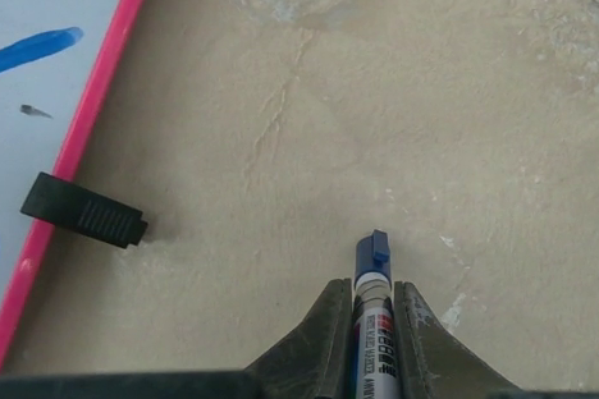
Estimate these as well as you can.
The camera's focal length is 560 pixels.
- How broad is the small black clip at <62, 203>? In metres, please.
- 0.013 metres
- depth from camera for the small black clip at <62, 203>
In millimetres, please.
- 162 millimetres
